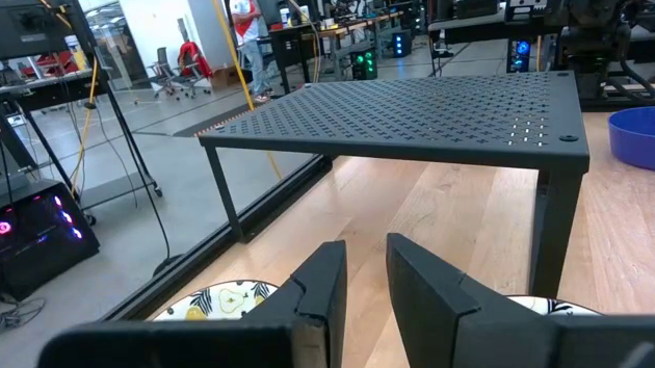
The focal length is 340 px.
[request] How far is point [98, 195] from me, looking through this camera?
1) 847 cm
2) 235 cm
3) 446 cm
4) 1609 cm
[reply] 2
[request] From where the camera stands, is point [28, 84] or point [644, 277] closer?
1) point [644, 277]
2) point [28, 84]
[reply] 1
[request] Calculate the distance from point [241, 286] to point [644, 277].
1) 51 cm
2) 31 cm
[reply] 2
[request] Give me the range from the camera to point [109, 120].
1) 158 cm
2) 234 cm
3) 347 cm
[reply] 3
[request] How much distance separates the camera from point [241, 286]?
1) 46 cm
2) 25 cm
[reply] 2
